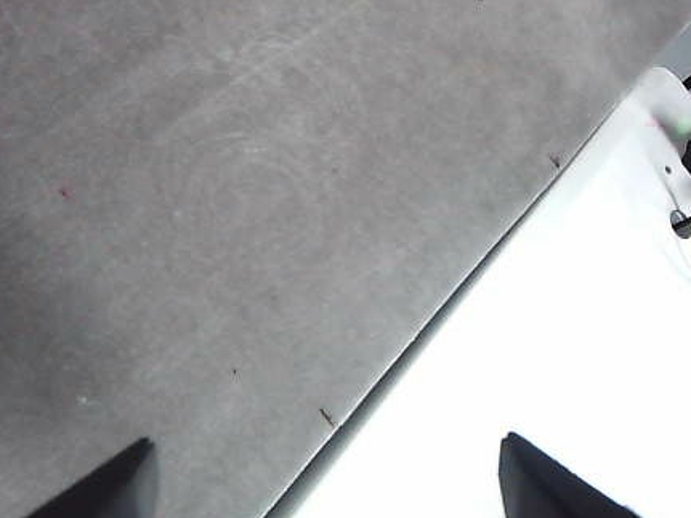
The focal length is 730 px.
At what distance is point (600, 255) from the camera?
428 millimetres

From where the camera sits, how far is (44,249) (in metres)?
0.273

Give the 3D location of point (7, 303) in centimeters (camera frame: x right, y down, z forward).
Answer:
(-12.2, 1.6, 26.1)

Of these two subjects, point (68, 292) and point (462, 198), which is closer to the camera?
point (68, 292)

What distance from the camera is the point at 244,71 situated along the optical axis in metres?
0.342

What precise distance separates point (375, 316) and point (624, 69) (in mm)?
278

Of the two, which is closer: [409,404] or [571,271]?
[409,404]

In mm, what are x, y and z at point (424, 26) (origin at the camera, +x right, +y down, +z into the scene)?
(44, -130, 412)

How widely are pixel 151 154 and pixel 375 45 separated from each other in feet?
0.477

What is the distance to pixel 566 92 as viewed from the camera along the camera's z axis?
1.503 ft

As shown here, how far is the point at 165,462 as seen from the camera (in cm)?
27.2

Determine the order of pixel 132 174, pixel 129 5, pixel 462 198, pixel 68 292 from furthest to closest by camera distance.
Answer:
1. pixel 462 198
2. pixel 129 5
3. pixel 132 174
4. pixel 68 292

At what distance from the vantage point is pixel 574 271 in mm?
414

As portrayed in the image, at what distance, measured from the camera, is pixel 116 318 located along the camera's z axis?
27.9 cm

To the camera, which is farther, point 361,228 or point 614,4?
point 614,4

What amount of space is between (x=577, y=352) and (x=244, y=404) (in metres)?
0.195

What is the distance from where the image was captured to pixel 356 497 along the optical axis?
0.306 metres

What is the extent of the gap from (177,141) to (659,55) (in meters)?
0.370

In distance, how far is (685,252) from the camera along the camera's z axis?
1.537 ft

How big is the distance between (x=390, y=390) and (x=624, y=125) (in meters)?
0.261

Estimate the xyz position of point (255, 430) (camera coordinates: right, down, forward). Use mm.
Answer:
(-37, 70, 293)

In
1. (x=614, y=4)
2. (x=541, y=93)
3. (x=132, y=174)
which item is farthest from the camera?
(x=614, y=4)

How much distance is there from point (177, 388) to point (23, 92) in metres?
0.131
